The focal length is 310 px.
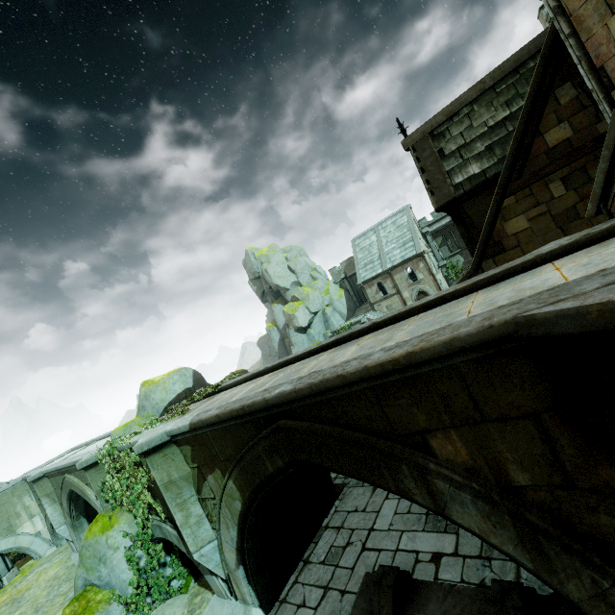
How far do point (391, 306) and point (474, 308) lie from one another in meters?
33.4

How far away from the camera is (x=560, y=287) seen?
3.16 m

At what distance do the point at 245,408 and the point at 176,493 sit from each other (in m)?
4.13

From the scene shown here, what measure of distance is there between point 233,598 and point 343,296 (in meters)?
37.7

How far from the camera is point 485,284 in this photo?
618 cm

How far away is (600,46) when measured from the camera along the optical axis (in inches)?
188

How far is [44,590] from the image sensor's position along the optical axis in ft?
47.8

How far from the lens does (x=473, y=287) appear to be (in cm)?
632

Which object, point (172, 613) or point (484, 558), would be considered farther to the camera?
point (172, 613)

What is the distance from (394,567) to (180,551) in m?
7.62

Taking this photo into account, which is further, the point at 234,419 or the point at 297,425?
the point at 234,419

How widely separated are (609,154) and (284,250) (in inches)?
1752

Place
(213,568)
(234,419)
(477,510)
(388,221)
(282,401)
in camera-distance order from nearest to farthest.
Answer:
(477,510), (282,401), (234,419), (213,568), (388,221)

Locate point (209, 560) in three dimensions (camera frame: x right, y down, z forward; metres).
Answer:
(-2.50, 6.42, 7.80)

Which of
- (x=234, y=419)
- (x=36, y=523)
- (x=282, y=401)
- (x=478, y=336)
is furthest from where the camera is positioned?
(x=36, y=523)

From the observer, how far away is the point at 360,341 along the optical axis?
7.47 meters

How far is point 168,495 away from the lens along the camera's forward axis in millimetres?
7727

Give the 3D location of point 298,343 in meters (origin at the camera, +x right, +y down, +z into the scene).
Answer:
(-1.24, 4.89, 41.72)

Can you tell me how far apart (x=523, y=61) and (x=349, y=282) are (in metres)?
35.5

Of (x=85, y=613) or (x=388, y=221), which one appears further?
(x=388, y=221)

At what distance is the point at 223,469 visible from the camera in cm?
684

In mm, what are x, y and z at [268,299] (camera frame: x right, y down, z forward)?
(-6526, -1370, 51562)

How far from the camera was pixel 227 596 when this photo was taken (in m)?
8.07
